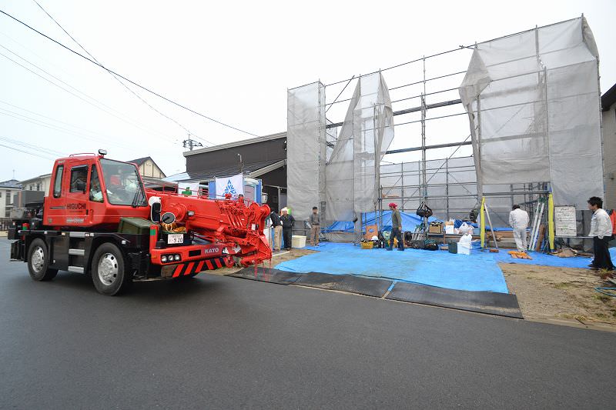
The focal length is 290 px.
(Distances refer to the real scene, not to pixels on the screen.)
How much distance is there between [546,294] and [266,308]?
5093mm

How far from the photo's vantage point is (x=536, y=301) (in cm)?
494

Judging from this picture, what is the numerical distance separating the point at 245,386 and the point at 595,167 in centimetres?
1216

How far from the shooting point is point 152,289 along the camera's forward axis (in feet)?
18.8

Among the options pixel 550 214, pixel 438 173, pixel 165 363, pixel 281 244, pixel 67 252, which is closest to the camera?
pixel 165 363

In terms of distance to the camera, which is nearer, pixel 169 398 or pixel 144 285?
pixel 169 398

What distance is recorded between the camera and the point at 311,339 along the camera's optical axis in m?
3.43

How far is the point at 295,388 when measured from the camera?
2434 mm

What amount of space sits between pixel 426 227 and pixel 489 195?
2.66 metres

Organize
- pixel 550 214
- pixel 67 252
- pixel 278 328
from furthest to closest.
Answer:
pixel 550 214 → pixel 67 252 → pixel 278 328

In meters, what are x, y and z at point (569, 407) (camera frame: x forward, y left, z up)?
(2.21, -2.01, -1.56)

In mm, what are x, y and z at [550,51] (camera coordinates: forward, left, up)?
(10125, -8560, 5426)

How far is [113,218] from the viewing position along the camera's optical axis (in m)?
5.49

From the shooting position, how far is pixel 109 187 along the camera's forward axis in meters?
5.69

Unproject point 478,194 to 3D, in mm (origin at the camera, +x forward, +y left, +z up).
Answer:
(11047, -6557, 414)

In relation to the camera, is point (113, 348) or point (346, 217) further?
point (346, 217)

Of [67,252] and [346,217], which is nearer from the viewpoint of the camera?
[67,252]

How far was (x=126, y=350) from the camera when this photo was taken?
10.3 ft

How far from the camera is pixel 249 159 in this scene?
1958cm

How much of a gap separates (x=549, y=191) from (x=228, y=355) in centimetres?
1161

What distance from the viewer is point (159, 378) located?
8.49 ft

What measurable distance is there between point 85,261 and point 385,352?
225 inches

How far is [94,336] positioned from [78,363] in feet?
2.37
